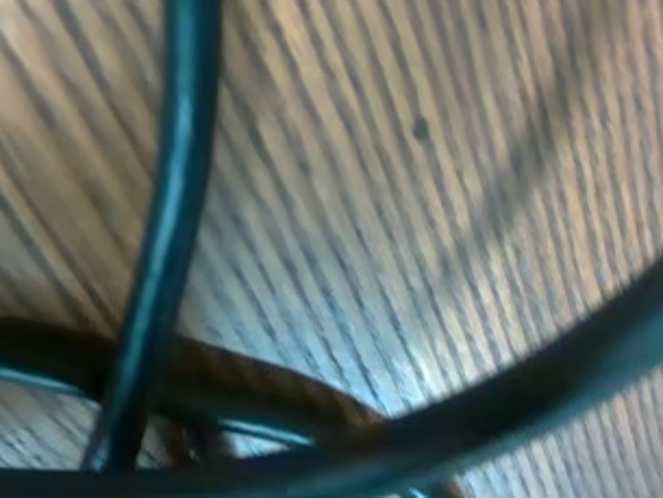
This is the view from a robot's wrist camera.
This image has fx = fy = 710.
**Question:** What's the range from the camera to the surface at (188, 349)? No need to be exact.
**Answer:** 0.08 m

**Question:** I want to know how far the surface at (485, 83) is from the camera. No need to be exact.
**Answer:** 0.08 m

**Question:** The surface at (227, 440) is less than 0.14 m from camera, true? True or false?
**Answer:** true

